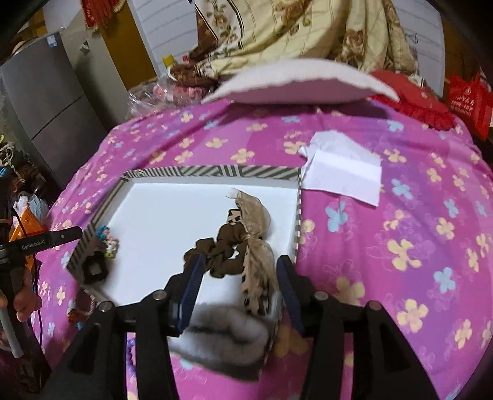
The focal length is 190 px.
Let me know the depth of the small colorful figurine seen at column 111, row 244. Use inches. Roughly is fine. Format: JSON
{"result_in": 10}

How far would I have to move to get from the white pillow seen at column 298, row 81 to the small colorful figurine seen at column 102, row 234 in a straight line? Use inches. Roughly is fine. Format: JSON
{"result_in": 18}

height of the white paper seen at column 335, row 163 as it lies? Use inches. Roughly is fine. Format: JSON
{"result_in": 1}

